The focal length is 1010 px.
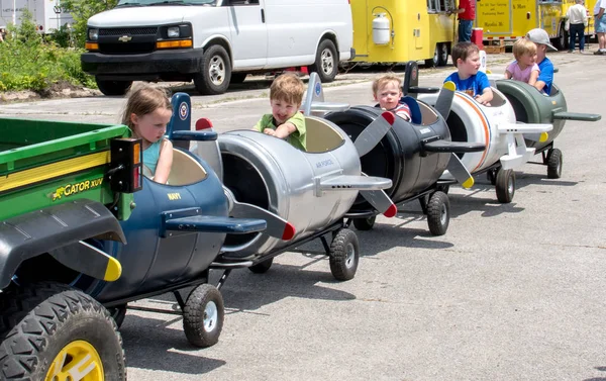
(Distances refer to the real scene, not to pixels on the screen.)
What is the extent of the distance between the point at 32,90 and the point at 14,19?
1104 cm

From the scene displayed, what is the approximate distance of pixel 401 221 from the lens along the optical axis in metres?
8.56

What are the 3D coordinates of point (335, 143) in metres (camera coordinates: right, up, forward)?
(0.23, 0.33, 6.98)

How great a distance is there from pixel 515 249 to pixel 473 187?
2657 mm

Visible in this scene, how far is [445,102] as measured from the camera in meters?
8.49

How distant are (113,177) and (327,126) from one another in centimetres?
297

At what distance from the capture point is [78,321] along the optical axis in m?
3.65

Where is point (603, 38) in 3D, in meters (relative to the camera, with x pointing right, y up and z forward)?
(8.82, 4.45, 29.72)

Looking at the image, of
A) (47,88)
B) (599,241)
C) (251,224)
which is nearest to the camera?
(251,224)

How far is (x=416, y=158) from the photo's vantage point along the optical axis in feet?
25.1

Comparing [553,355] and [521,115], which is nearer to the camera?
[553,355]

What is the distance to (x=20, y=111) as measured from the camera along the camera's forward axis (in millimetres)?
15258

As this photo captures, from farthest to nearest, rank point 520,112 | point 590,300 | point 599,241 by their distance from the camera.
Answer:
point 520,112 → point 599,241 → point 590,300

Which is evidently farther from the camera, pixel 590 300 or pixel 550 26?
pixel 550 26

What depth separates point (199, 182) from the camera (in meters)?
5.28

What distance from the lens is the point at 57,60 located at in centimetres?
1997

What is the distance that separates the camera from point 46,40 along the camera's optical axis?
25.2m

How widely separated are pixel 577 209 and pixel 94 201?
5849 mm

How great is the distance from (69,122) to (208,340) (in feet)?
4.66

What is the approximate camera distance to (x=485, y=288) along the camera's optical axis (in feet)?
21.1

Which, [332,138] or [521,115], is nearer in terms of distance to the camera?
[332,138]

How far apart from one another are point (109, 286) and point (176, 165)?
1.05m

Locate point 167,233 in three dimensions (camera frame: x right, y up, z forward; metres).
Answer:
(-0.66, -0.21, 4.90)
